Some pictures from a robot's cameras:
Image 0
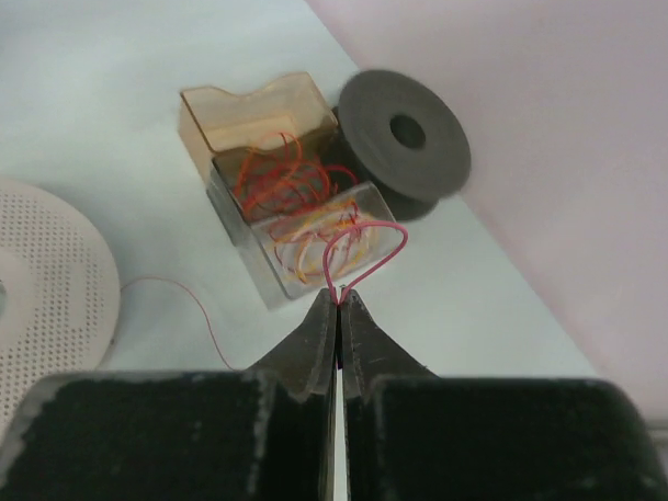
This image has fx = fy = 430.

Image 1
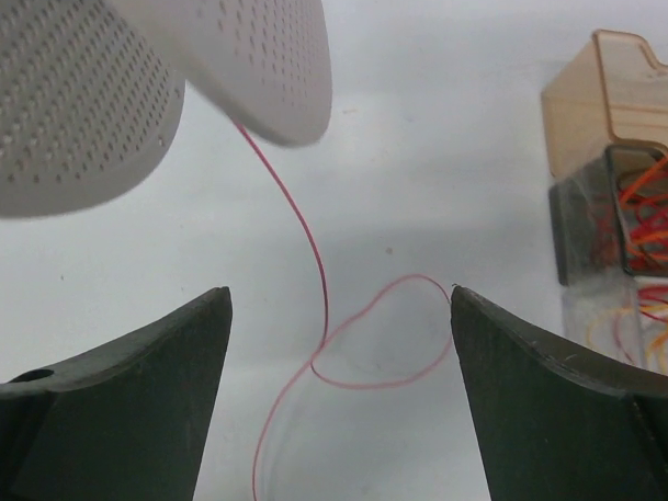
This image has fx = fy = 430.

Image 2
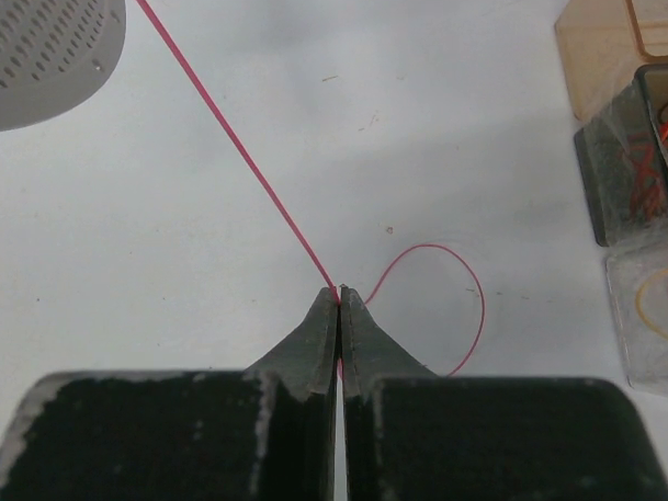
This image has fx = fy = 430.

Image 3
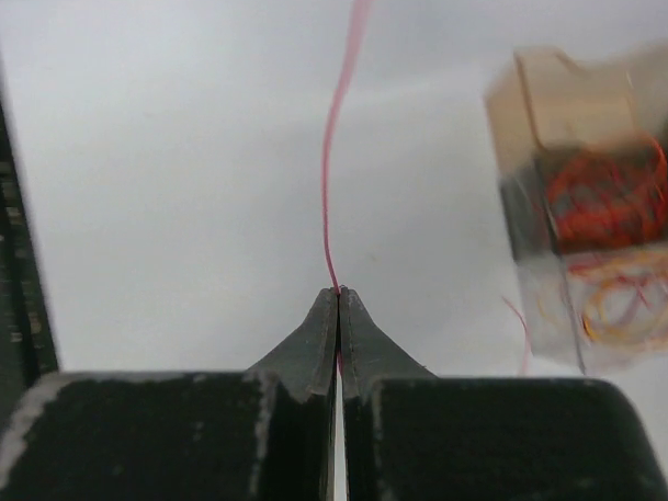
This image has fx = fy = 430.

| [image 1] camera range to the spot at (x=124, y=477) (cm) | 8.0 |
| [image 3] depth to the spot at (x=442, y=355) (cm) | 34.5 |
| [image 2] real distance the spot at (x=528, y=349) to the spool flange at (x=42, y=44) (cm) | 24.3 |
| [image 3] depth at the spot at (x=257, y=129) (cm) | 36.0 |
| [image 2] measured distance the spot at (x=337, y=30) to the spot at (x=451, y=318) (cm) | 19.6 |
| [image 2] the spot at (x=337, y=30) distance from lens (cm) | 27.6 |
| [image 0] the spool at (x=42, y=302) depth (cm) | 31.4 |
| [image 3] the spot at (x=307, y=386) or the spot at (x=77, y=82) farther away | spot at (x=77, y=82) |
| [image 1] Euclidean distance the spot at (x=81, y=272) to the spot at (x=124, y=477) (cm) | 21.2 |
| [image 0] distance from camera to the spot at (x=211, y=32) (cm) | 56.3 |
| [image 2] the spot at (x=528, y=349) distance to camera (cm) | 23.4 |
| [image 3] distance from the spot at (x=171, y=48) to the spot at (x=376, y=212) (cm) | 22.3 |
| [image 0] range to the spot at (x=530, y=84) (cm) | 50.5 |
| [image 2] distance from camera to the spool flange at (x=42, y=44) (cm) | 10.2 |
